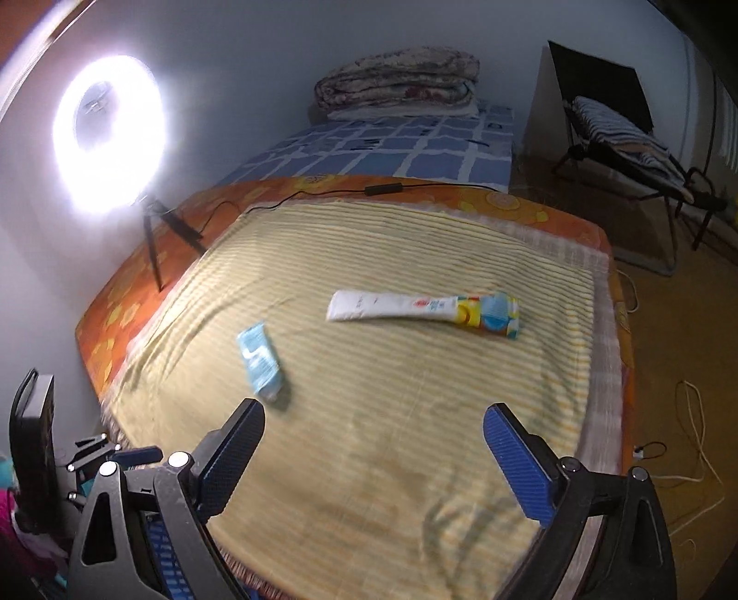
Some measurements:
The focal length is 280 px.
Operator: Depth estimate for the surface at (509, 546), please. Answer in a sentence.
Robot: The surface at (509, 546) is at a depth of 0.147 metres.
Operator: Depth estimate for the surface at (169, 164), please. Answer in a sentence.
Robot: The surface at (169, 164) is at a depth of 0.685 metres.
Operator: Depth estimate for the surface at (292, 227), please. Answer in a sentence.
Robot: The surface at (292, 227) is at a depth of 0.430 metres.
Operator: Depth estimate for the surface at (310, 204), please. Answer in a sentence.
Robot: The surface at (310, 204) is at a depth of 0.456 metres.
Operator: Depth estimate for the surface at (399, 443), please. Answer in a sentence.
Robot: The surface at (399, 443) is at a depth of 0.218 metres.
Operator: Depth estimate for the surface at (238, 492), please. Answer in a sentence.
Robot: The surface at (238, 492) is at a depth of 0.206 metres.
